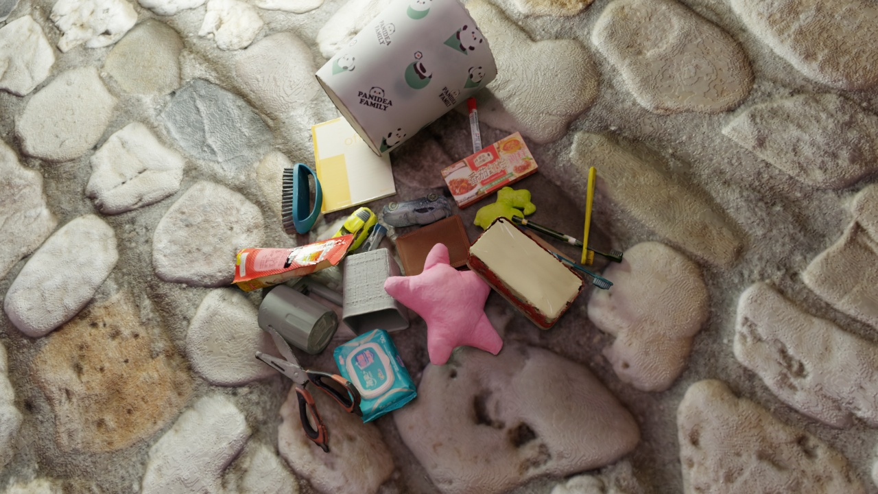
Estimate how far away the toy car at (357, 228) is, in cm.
110.8
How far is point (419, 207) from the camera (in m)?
1.063
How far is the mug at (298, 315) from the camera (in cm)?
104.3
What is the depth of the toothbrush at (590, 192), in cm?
101.1
